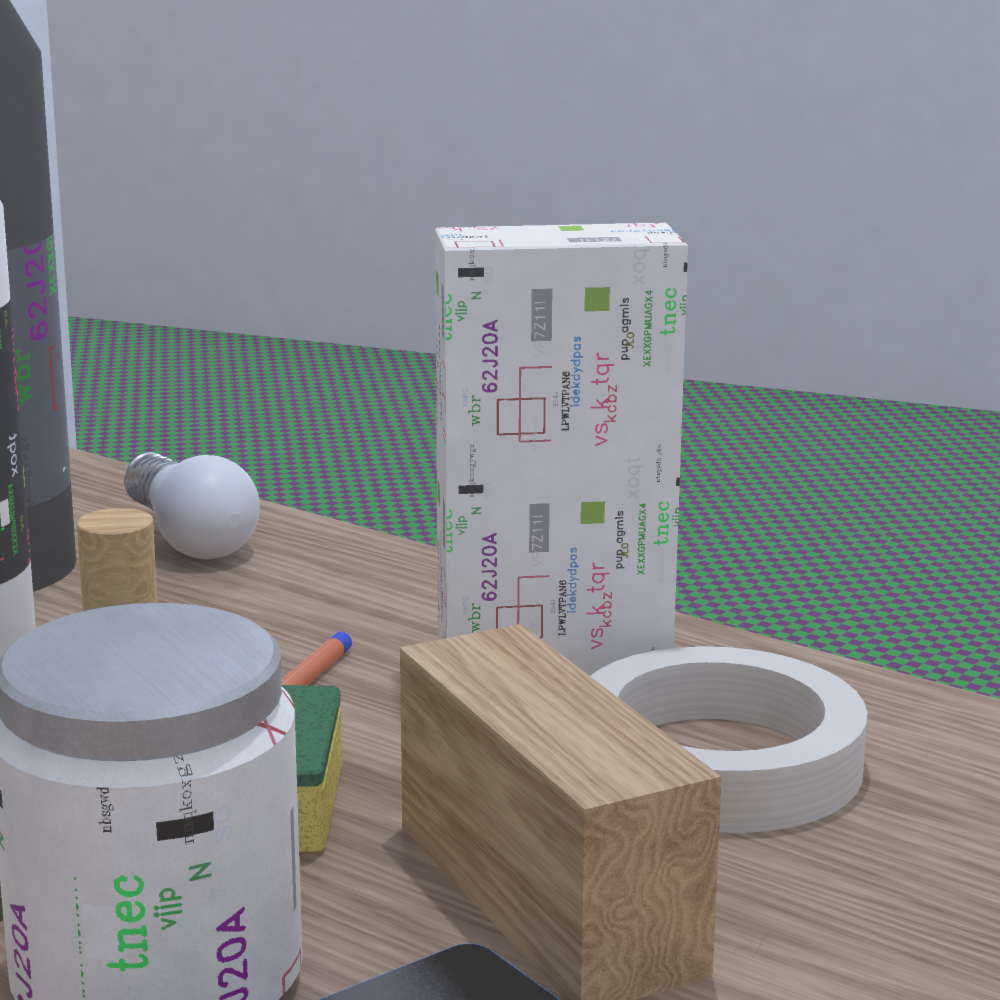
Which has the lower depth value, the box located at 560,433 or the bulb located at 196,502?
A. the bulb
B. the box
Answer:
B
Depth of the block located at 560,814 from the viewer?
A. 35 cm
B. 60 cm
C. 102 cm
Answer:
B
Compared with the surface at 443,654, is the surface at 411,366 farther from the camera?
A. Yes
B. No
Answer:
A
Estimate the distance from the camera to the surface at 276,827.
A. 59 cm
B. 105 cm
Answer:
A
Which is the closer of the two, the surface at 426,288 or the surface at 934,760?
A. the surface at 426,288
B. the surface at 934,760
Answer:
B
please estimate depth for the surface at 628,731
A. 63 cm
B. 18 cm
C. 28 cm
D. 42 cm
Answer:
A
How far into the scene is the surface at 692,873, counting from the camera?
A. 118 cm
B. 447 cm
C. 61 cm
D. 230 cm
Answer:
C
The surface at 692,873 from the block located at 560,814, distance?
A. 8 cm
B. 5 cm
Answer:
B
